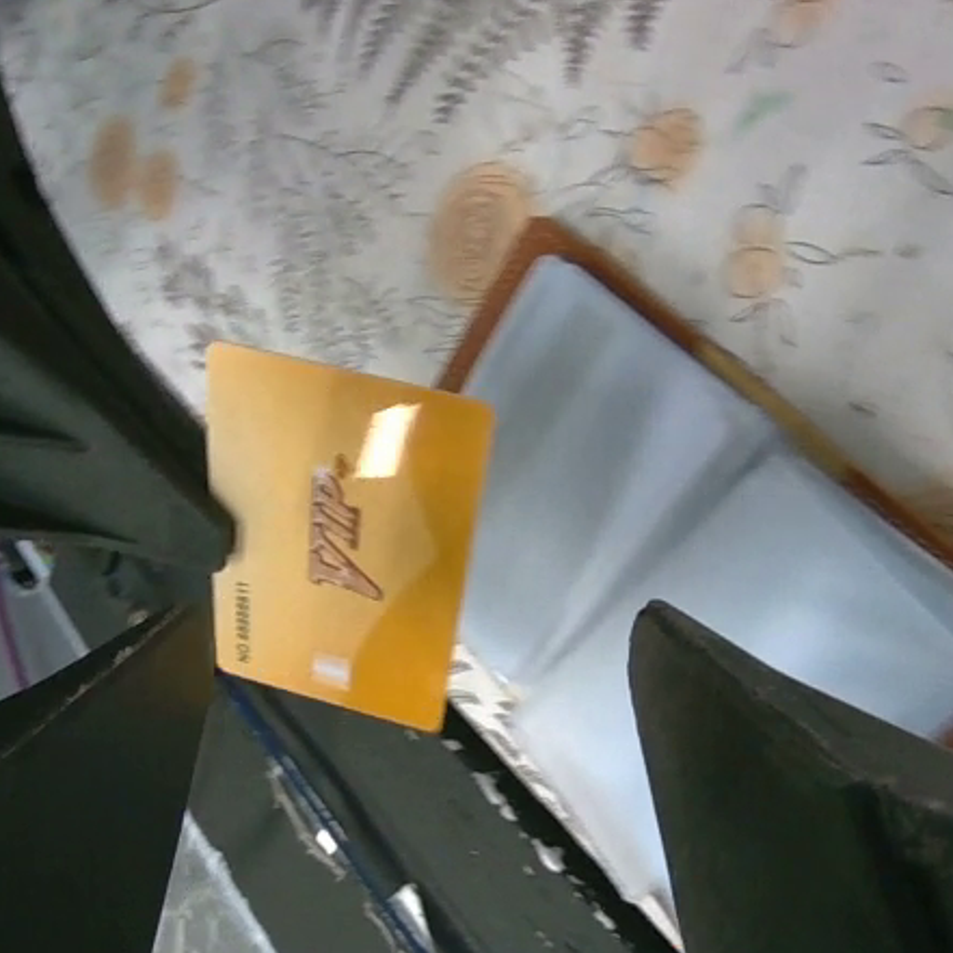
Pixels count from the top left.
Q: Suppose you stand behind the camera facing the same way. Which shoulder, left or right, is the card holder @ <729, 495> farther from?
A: left
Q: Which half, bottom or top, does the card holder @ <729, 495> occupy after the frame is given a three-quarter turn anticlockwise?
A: bottom
